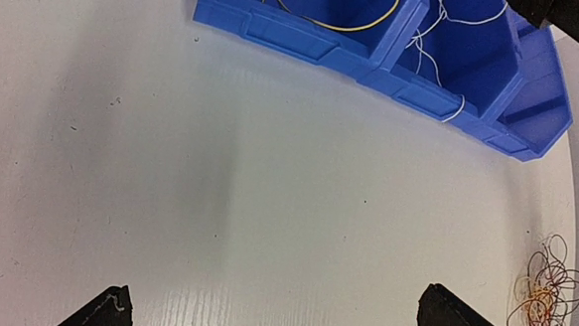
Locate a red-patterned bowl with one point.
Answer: I'd need a view that shows the red-patterned bowl, and this one doesn't.
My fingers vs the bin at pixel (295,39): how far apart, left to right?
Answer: Probably 1.6 centimetres right.
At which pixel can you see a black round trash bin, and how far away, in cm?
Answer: This photo doesn't show any black round trash bin.
